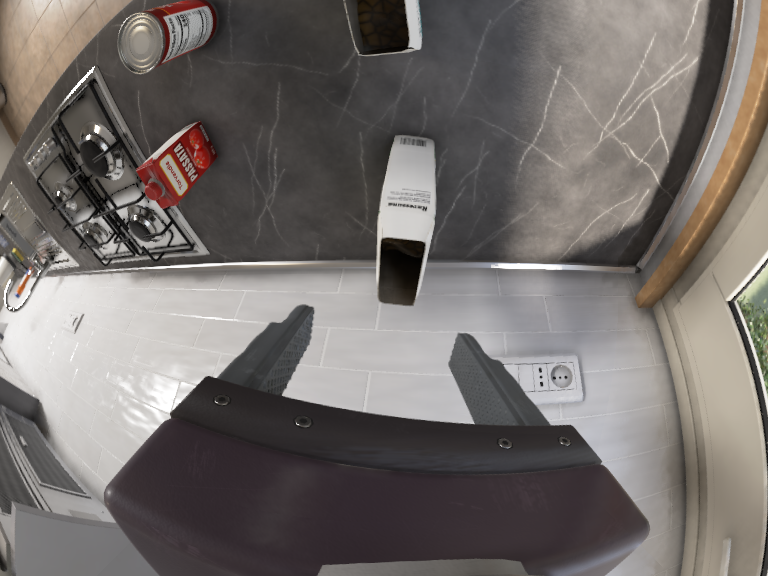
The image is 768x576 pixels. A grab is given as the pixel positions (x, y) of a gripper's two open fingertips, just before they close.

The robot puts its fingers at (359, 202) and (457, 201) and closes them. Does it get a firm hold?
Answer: No

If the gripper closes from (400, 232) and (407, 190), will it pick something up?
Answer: Yes

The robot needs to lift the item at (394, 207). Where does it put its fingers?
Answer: [[360, 211], [455, 217]]

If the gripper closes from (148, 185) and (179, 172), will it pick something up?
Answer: Yes

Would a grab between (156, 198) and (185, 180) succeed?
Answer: Yes

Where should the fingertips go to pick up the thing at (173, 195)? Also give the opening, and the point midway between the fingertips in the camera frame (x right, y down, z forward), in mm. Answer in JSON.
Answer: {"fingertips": [[146, 156], [181, 202]], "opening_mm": 90, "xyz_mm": [-307, -151, 318]}

